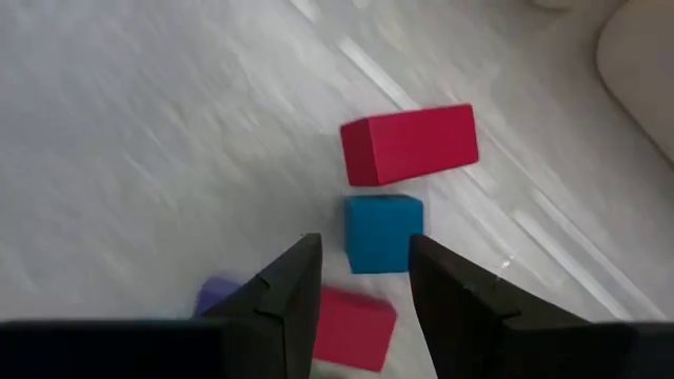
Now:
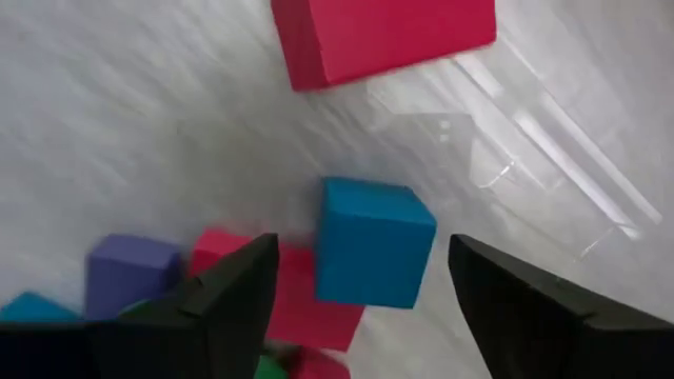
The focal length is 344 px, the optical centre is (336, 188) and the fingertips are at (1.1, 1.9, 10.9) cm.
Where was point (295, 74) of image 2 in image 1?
[352, 175]
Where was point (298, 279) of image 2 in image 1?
[340, 306]
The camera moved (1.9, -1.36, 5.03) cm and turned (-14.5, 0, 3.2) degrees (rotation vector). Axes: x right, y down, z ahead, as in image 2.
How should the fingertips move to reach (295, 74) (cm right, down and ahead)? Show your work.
In image 1: (352, 175)
Lens distortion: small
With the camera's turn undone = (352, 175) rotated by (14.5, 0, -3.2) degrees = (349, 84)
Shift in x = 349 - 295 = 54 px
Pixels from centre = 349 - 336 = 13 px
Depth = (focal length · move right - pixels from centre · move ahead) / shift = (344 · 1.9 - 13 · 5.03) / 54 = (653.6 - 65.39) / 54 = 588.21 / 54 = 10.9 cm
Right of the camera = (x - centre x) · depth / focal length = (295 - 336) · 10.9 / 344 = -1.3 cm
Down from the camera = (y - centre y) · depth / focal length = (74 - 188) · 10.9 / 344 = -3.6 cm
Offset = (right, down, depth) - fingertips = (-1.3, -3.6, 10.9) - (1.1, 1.9, 10.9) = (-2.4, -5.5, 0.0) cm
Between the fingers? no
